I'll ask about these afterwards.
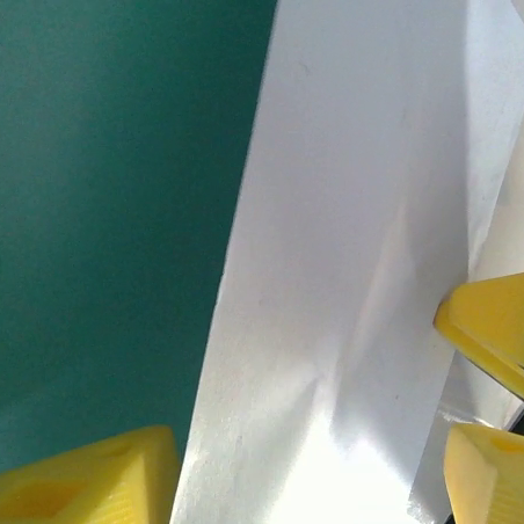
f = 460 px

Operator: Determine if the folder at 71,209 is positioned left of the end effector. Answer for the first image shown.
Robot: Yes
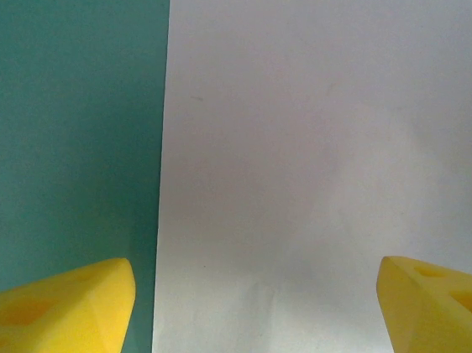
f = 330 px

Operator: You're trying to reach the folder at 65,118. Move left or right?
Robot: Left
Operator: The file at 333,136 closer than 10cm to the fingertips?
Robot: Yes
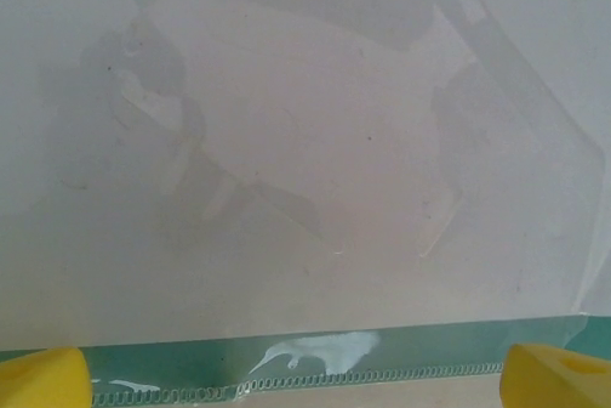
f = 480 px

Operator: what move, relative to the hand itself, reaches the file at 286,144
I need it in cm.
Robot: Left: 0.2cm / up: 3.3cm / forward: 3.8cm
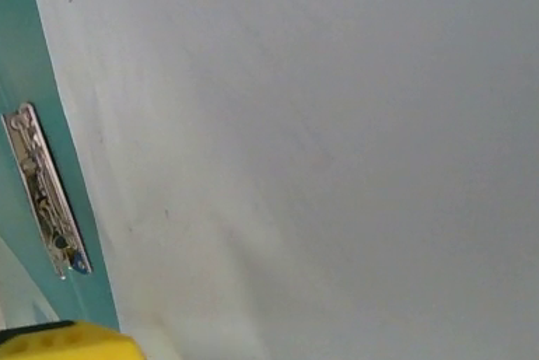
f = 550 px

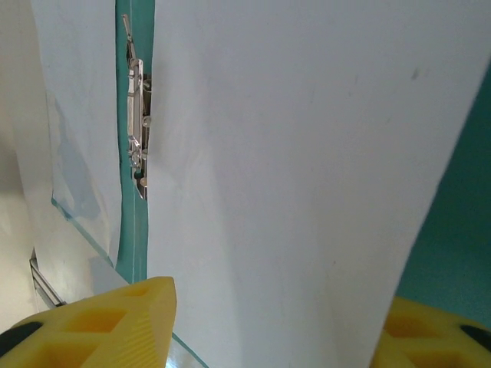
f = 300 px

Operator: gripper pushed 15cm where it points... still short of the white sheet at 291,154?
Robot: No
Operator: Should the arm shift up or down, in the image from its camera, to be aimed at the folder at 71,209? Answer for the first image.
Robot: Up
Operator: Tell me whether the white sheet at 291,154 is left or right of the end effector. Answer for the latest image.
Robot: Right
